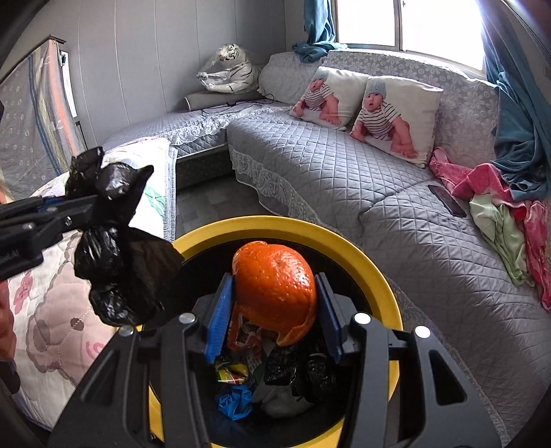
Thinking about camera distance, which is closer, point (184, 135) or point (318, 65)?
point (184, 135)

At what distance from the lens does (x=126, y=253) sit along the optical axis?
105mm

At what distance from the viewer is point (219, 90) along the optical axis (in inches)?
60.58

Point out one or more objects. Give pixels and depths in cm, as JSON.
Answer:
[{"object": "bag", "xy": [117, 248], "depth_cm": 10.3}, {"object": "orange peel", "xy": [276, 286], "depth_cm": 10.1}]

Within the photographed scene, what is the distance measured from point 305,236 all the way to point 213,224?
0.366 feet

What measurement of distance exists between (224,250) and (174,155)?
461 millimetres

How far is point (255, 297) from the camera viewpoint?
0.101 m

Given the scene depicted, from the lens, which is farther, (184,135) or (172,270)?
(184,135)

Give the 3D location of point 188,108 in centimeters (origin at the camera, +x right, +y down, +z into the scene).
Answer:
(-81.8, -108.2, 164.5)

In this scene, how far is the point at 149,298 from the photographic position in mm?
101

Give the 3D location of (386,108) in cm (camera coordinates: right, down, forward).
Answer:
(45.2, -47.1, 68.5)

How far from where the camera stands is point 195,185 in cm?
132.9

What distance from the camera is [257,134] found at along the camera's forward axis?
2.738 ft

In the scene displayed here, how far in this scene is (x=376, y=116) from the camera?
0.727 meters

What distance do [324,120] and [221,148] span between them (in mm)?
616

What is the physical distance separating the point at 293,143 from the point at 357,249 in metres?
0.591

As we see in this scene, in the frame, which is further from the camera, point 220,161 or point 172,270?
point 220,161

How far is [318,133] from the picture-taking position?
83.4 cm
